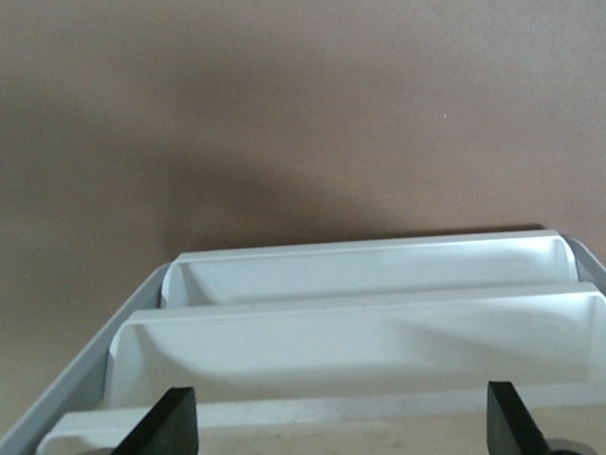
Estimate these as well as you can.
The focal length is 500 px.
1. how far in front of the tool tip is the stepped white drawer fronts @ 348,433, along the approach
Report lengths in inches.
Approximately 1.2 inches.
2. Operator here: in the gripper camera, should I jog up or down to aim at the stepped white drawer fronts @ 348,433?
Shift down, then it points at the stepped white drawer fronts @ 348,433.
